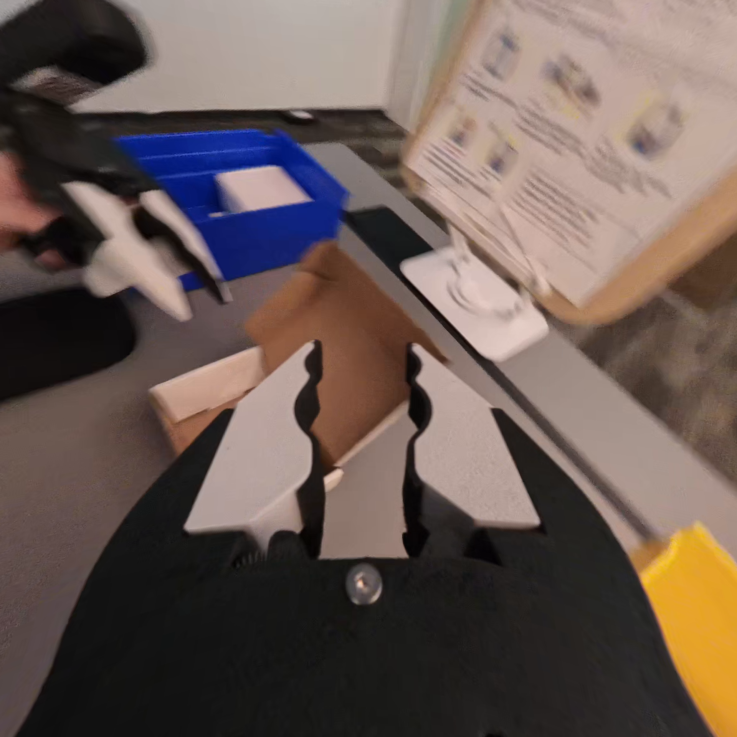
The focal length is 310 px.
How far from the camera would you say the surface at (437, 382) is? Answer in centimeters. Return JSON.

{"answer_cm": 10.4}

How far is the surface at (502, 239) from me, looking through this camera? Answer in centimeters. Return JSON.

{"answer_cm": 35.7}

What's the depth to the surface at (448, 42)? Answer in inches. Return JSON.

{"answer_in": 104.0}

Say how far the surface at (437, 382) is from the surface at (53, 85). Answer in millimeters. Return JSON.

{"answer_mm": 300}

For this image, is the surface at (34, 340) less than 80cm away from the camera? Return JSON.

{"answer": true}

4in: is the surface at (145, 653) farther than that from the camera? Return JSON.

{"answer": false}

